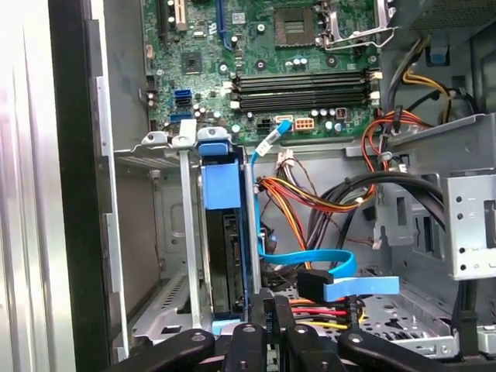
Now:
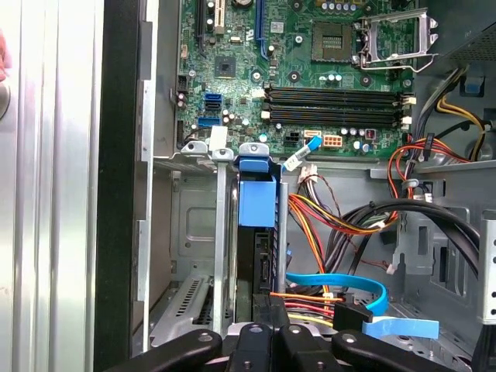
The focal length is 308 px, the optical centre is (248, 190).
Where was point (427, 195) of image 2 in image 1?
[401, 166]
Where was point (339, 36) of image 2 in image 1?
[300, 20]
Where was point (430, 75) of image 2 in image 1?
[395, 49]
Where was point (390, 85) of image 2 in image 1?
[356, 63]
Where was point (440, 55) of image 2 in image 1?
[400, 28]
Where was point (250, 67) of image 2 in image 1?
[216, 60]
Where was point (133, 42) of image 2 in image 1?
[81, 40]
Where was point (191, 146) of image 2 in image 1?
[150, 137]
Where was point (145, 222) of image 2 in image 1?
[112, 214]
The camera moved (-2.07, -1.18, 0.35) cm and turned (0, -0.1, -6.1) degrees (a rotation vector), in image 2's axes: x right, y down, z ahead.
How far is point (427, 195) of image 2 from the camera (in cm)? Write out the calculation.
Match in image 1: (401, 166)
Lens distortion: small
With the camera's turn undone = (401, 166) rotated by (0, 0.1, 6.1) degrees = (403, 182)
Parallax in x = 403 - 427 = -24 px
Pixels from centre = 403 - 248 = 155 px
Depth = (focal length * move right - pixels from centre * move ahead) / parallax = (308 * (-2.07) - 155 * 0.35) / (-24) = (-637.56 - 54.25) / (-24) = -691.81 / (-24) = 28.8 cm
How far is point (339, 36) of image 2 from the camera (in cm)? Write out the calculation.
Match in image 1: (300, 20)
Lens distortion: small
With the camera's turn undone = (300, 20) rotated by (0, 0.1, 6.1) degrees = (318, 26)
Parallax in x = 318 - 339 = -21 px
Pixels from centre = 318 - 248 = 70 px
Depth = (focal length * move right - pixels from centre * move ahead) / parallax = (308 * (-2.07) - 70 * 0.35) / (-21) = (-637.56 - 24.5) / (-21) = -662.06 / (-21) = 31.5 cm
